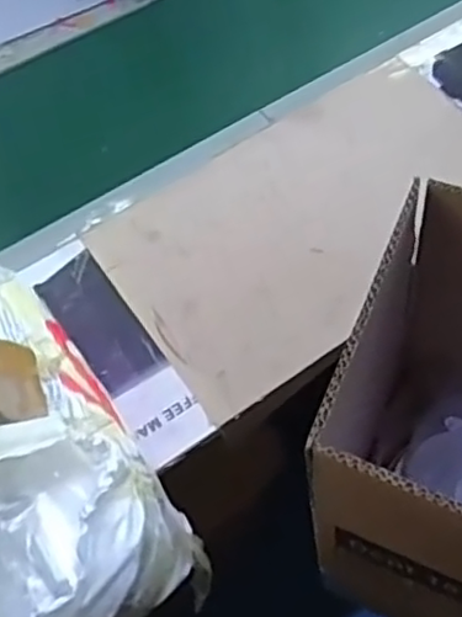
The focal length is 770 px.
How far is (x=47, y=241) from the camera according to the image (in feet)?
3.087

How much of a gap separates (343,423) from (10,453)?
284 millimetres

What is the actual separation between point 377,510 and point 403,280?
226mm

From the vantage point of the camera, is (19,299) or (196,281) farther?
(196,281)

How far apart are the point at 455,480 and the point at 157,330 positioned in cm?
35.0

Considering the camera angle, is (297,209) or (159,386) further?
(297,209)

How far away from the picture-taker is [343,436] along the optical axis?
69.8cm

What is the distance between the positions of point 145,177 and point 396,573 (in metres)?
0.604

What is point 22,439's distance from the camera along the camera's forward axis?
0.597 metres

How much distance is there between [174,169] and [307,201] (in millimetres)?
188

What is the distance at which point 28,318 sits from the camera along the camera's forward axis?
0.725 meters

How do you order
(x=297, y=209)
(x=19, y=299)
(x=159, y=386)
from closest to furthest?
(x=19, y=299), (x=159, y=386), (x=297, y=209)

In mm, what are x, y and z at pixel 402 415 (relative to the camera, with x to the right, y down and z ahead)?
(163, 100, 728)

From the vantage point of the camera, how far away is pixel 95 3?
1138mm

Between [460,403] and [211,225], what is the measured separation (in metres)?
0.370

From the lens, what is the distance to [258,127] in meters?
1.001

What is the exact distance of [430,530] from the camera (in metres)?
0.444

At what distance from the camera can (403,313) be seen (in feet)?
2.141

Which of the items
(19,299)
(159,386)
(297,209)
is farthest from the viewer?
(297,209)

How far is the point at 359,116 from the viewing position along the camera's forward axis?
3.196ft

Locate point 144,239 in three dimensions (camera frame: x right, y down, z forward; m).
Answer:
(-0.101, -0.083, 0.917)

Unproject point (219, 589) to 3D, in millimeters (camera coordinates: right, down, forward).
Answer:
(-15, 464, 1330)

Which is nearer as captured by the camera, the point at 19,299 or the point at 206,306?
the point at 19,299
